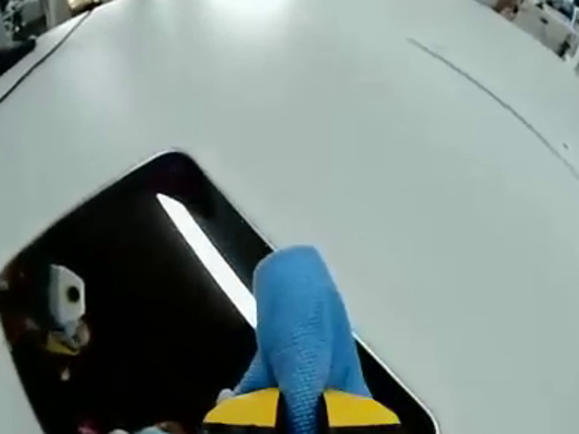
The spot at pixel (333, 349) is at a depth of 115 millimetres.
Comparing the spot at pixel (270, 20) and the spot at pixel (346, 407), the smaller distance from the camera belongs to the spot at pixel (346, 407).
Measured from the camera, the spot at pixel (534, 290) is 159 millimetres away.
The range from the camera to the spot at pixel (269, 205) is 176 millimetres.
